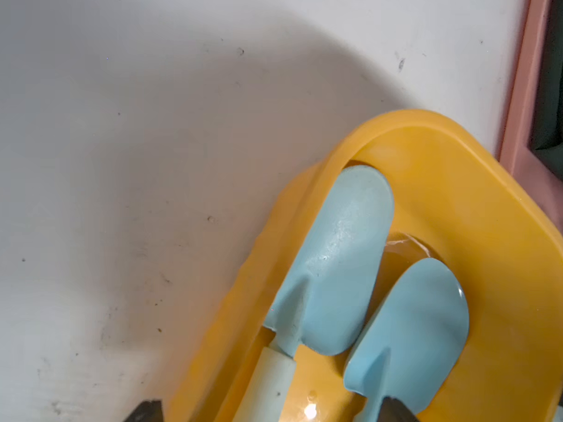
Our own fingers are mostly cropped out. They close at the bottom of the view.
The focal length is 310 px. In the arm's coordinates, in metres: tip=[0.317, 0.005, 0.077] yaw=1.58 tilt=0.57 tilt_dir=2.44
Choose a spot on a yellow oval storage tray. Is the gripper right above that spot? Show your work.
Yellow oval storage tray: at (467, 218)
Going straight down, the gripper lands at: (221, 338)
Gap right in the picture ≈ 0.119 m
Gap up in the picture ≈ 0.056 m
Picture right, in the arm's axes = (cos(yaw), sin(yaw)) = (cos(1.58), sin(1.58)) = (-0.009, 1.000)
Picture up, in the arm's axes = (-sin(yaw), cos(yaw)) = (-1.000, -0.009)
Move = gap right × picture right + gap up × picture up = 0.119 × (-0.009, 1.000) + 0.056 × (-1.000, -0.009) = (-0.057, 0.118) m
Goal = tip + move = (0.317, 0.005) + (-0.057, 0.118) = (0.260, 0.123) m
Length of the move = √((-0.057)² + 0.118²) = 0.131 m
Lined up (within 0.02 m)? 0.131 ≥ 0.02, so no
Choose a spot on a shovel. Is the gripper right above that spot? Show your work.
Shovel: at (405, 353)
Going straight down, the gripper lands at: (221, 338)
Gap right in the picture ≈ 0.100 m
Gap up in the picture ≈ -0.015 m
Picture right, in the arm's axes = (cos(yaw), sin(yaw)) = (cos(1.58), sin(1.58)) = (-0.009, 1.000)
Picture up, in the arm's axes = (-sin(yaw), cos(yaw)) = (-1.000, -0.009)
Move = gap right × picture right + gap up × picture up = 0.100 × (-0.009, 1.000) + (-0.015) × (-1.000, -0.009) = (0.014, 0.100) m
Goal = tip + move = (0.317, 0.005) + (0.014, 0.100) = (0.331, 0.105) m
Length of the move = √(0.014² + 0.100²) = 0.101 m
Lined up (within 0.02 m)? 0.101 ≥ 0.02, so no
